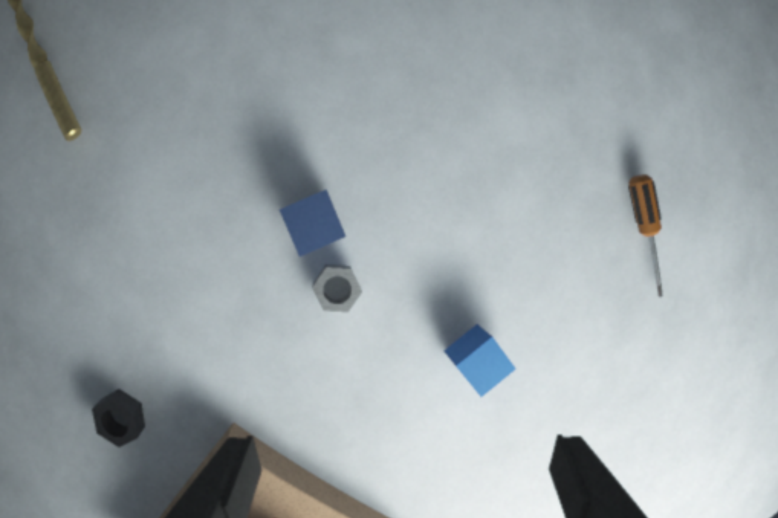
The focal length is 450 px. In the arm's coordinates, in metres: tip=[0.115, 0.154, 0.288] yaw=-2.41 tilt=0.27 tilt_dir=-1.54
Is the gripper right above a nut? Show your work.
Nut: at (341, 301)
Going straight down, the gripper lands at: (347, 282)
Error right in the image ≈ -0.004 m
Error up in the image ≈ -0.009 m
Image right, in the arm's axes = (cos(yaw), sin(yaw)) = (cos(-2.41), sin(-2.41)) = (-0.744, -0.668)
Image up, in the arm's axes = (-sin(yaw), cos(yaw)) = (0.668, -0.744)
Move = error right × image right + error up × image up = -0.004 × (-0.744, -0.668) + (-0.009) × (0.668, -0.744) = (-0.003, 0.009) m
New position = tip + move = (0.115, 0.154) + (-0.003, 0.009) = (0.112, 0.163) m
Distance to move = √((-0.003)² + 0.009²) = 0.009 m
Lined up (within 0.02 m)? 0.009 < 0.02, so yes
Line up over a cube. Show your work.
Cube: at (480, 359)
Going straight down, the gripper lands at: (347, 282)
Error right in the image ≈ 0.077 m
Error up in the image ≈ -0.045 m
Image right, in the arm's axes = (cos(yaw), sin(yaw)) = (cos(-2.41), sin(-2.41)) = (-0.744, -0.668)
Image up, in the arm's axes = (-sin(yaw), cos(yaw)) = (0.668, -0.744)
Move = error right × image right + error up × image up = 0.077 × (-0.744, -0.668) + (-0.045) × (0.668, -0.744) = (-0.087, -0.018) m
New position = tip + move = (0.115, 0.154) + (-0.087, -0.018) = (0.028, 0.136) m
Distance to move = √((-0.087)² + (-0.018)²) = 0.089 m
Lined up to begin with (within 0.02 m)? 0.089 ≥ 0.02, so no
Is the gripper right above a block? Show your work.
Block: at (312, 223)
Going straight down, the gripper lands at: (347, 282)
Error right in the image ≈ -0.020 m
Error up in the image ≈ 0.038 m
Image right, in the arm's axes = (cos(yaw), sin(yaw)) = (cos(-2.41), sin(-2.41)) = (-0.744, -0.668)
Image up, in the arm's axes = (-sin(yaw), cos(yaw)) = (0.668, -0.744)
Move = error right × image right + error up × image up = -0.020 × (-0.744, -0.668) + 0.038 × (0.668, -0.744) = (0.040, -0.015) m
New position = tip + move = (0.115, 0.154) + (0.040, -0.015) = (0.155, 0.139) m
Distance to move = √(0.040² + (-0.015)²) = 0.043 m
Lined up (within 0.02 m)? 0.043 ≥ 0.02, so no
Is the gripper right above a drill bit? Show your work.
Drill bit: at (45, 71)
Going straight down, the gripper lands at: (347, 282)
Error right in the image ≈ -0.197 m
Error up in the image ≈ 0.144 m
Image right, in the arm's axes = (cos(yaw), sin(yaw)) = (cos(-2.41), sin(-2.41)) = (-0.744, -0.668)
Image up, in the arm's axes = (-sin(yaw), cos(yaw)) = (0.668, -0.744)
Move = error right × image right + error up × image up = -0.197 × (-0.744, -0.668) + 0.144 × (0.668, -0.744) = (0.243, 0.024) m
New position = tip + move = (0.115, 0.154) + (0.243, 0.024) = (0.358, 0.178) m
Distance to move = √(0.243² + 0.024²) = 0.244 m
Lined up (within 0.02 m)? 0.244 ≥ 0.02, so no
